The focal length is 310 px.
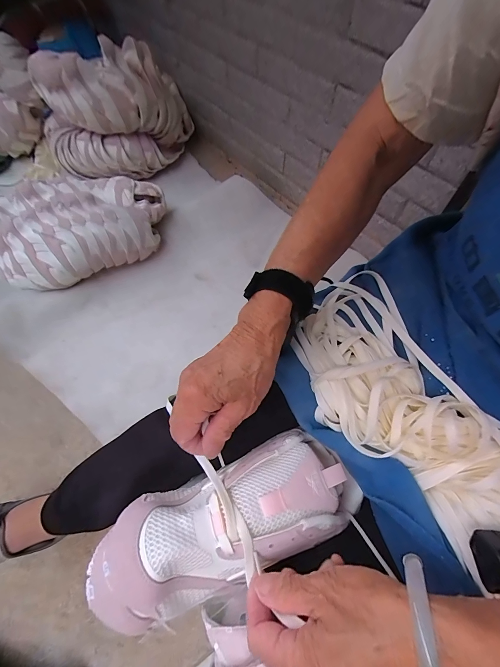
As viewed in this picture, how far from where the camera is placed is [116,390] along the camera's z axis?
2.220 feet

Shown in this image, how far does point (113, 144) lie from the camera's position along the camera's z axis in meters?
0.94

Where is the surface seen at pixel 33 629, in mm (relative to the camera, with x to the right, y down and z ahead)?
(-358, 489, 512)

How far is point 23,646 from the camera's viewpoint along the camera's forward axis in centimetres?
50.3

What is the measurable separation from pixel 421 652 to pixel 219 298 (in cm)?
68.9

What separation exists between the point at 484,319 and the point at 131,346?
65.7 cm

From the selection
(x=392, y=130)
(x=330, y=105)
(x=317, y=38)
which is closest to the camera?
(x=392, y=130)

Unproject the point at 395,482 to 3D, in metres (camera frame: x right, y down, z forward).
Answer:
(0.132, 0.135, 0.282)

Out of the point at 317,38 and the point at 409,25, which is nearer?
the point at 409,25

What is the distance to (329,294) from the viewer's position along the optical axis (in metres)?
0.36

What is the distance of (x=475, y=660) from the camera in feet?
0.48

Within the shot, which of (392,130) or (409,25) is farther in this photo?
(409,25)

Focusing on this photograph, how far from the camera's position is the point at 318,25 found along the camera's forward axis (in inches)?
22.91

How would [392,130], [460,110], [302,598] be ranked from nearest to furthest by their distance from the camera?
1. [302,598]
2. [460,110]
3. [392,130]

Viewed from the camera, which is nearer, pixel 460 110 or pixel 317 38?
pixel 460 110

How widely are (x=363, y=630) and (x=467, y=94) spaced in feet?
1.11

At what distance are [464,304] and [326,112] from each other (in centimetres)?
62.3

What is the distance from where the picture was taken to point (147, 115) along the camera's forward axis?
2.958 ft

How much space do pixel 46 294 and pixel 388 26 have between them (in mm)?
896

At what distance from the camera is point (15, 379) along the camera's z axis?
0.71m

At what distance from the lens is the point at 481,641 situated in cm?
14.9

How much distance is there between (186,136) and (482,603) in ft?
4.23

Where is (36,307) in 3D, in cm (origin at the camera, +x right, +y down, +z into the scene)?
(-52.7, -6.5, 76.5)
